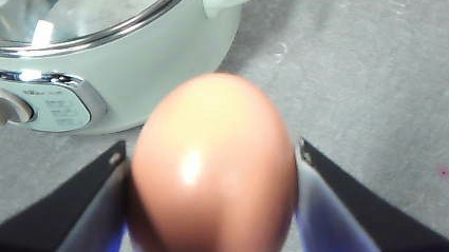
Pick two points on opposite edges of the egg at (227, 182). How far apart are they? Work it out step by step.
Actual span ≈ 4.0 cm
Edge pixels: (130, 182), (296, 182)
Span in the image = 296 − 130 = 166 px
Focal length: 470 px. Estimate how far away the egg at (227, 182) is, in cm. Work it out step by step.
Distance from the camera = focal length × actual span ÷ span in the image = 470 × 4.0 ÷ 166 = 11.3 cm
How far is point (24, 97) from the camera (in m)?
0.313
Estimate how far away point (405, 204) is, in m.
0.351
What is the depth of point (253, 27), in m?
0.449
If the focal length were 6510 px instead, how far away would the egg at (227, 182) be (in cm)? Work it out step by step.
Distance from the camera = focal length × actual span ÷ span in the image = 6510 × 4.0 ÷ 166 = 156.9 cm
